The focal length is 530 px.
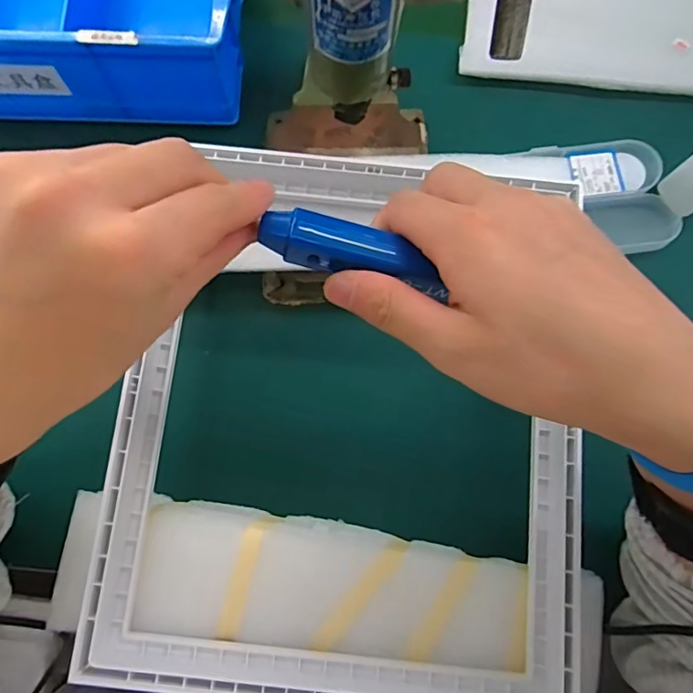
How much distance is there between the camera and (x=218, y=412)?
1.239ft

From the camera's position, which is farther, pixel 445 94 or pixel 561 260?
pixel 445 94

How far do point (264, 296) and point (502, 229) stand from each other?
0.767 ft

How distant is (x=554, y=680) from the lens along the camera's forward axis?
0.286m

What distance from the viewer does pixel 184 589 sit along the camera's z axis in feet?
1.029

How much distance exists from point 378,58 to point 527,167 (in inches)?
6.57

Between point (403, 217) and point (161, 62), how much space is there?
24.2cm

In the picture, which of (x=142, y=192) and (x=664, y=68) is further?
(x=664, y=68)

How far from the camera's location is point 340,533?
1.111 feet

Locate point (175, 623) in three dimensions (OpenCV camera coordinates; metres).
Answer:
(-0.102, 0.165, 0.308)

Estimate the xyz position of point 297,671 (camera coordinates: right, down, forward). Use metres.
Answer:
(-0.028, 0.184, 0.294)

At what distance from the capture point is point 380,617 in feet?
1.022

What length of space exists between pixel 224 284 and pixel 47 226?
0.245 metres

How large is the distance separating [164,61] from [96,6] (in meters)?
0.149

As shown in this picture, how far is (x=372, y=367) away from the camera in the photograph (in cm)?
38.4

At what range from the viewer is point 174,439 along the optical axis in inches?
14.48

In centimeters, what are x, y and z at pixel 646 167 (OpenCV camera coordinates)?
(23.3, -13.8, 41.3)

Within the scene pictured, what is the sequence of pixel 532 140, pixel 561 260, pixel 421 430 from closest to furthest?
pixel 561 260 < pixel 421 430 < pixel 532 140

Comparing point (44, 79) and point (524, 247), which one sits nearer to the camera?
point (524, 247)

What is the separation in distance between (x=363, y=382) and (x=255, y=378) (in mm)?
79

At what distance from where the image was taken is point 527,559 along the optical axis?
0.317 meters

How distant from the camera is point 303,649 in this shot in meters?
0.305

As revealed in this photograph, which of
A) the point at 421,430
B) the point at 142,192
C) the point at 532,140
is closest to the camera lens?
the point at 142,192
